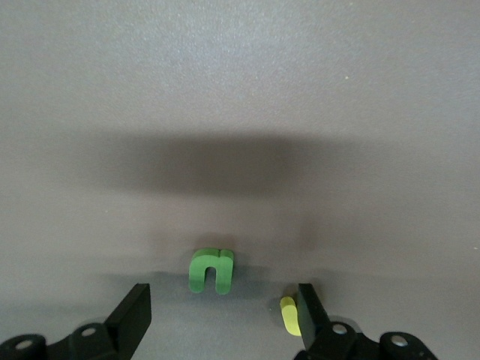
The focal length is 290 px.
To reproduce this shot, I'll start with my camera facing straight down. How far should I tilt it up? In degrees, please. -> ~16 deg.
